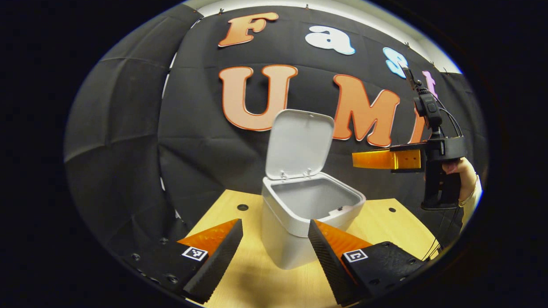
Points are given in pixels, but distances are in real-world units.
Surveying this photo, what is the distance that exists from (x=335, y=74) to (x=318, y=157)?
42.5 centimetres

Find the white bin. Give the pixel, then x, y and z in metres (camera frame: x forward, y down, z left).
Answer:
(284, 241), at (0.268, 0.228, -0.023)

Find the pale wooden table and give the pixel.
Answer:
(257,281)

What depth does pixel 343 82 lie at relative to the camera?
1.596 ft

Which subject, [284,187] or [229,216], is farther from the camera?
[229,216]

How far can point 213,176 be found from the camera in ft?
2.45

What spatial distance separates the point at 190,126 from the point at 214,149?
0.577 ft

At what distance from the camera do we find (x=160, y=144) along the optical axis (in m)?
0.57

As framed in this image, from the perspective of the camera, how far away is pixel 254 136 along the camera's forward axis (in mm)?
633

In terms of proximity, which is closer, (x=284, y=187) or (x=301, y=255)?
(x=301, y=255)

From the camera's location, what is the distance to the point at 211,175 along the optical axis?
2.428 feet

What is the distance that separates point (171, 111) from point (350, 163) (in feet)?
3.07

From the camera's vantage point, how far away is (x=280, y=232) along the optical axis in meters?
0.28

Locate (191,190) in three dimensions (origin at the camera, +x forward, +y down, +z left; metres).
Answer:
(0.721, 0.240, 0.492)

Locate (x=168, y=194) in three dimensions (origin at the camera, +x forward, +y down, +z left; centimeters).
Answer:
(67.1, 27.9, 65.6)

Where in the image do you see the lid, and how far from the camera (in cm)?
(299,144), 39.4 cm

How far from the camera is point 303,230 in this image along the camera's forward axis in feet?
0.74

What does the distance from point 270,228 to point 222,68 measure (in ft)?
2.38

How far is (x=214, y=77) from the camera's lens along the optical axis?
52.0cm

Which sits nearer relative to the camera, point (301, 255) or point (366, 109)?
point (301, 255)
